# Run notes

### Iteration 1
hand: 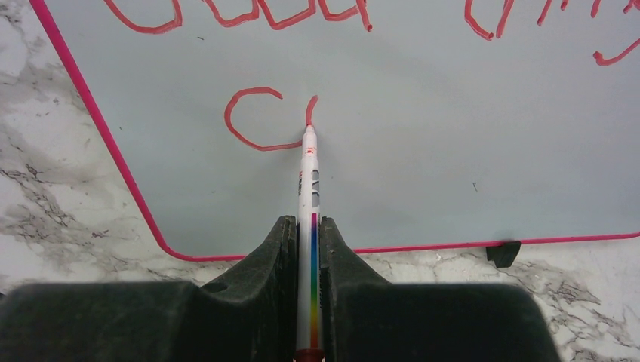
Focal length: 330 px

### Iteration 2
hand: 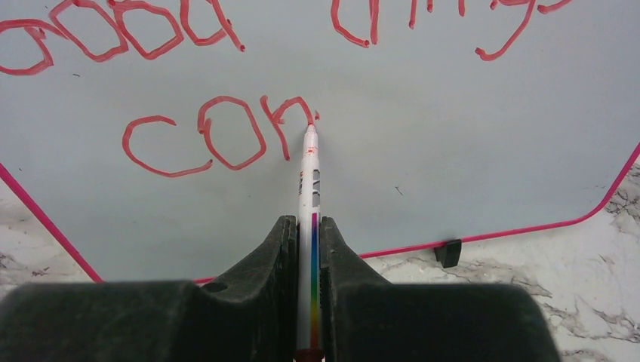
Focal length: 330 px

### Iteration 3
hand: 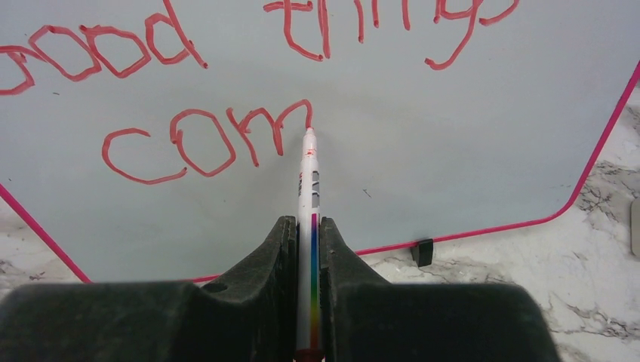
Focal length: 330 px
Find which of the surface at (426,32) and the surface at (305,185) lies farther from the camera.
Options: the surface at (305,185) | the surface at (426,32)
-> the surface at (426,32)
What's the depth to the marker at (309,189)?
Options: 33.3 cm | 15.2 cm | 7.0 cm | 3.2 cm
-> 15.2 cm
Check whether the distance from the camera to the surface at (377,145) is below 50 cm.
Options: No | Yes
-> Yes
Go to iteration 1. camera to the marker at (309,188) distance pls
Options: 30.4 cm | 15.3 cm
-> 15.3 cm
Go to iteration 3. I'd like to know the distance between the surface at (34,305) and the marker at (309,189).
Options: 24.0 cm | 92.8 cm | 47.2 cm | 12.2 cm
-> 12.2 cm
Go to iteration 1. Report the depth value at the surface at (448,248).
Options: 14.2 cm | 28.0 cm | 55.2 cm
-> 28.0 cm
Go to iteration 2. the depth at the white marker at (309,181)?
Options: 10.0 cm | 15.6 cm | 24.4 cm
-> 15.6 cm
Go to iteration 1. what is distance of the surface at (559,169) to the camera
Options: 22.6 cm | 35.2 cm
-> 22.6 cm
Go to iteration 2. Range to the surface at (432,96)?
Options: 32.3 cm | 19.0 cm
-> 19.0 cm
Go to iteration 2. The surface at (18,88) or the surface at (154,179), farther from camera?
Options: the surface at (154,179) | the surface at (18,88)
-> the surface at (154,179)
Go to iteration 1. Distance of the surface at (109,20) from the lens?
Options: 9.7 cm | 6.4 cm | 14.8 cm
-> 14.8 cm
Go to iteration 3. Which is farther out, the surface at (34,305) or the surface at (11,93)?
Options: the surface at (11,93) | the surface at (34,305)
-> the surface at (11,93)
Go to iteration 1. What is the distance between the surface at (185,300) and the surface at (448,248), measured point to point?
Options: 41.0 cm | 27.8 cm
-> 27.8 cm
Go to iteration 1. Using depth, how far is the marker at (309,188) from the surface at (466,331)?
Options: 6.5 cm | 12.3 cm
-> 12.3 cm
